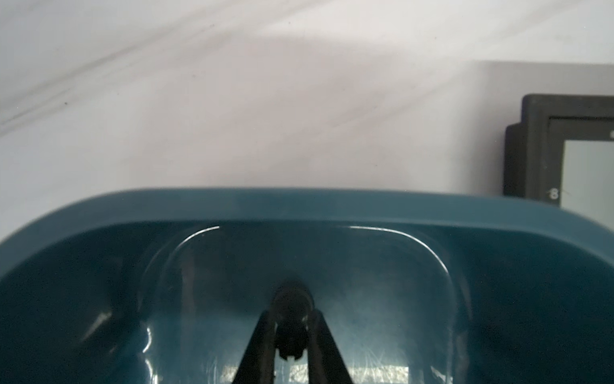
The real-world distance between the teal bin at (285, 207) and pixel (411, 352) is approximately 10 cm.
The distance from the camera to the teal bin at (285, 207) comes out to 5 cm.
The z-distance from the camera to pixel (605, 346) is 7 cm.
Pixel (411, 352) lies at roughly 12 cm from the camera.
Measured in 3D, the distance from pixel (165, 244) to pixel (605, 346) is 13 cm.
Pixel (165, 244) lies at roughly 11 cm from the camera.
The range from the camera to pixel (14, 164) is 11 cm.
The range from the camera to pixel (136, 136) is 11 cm.
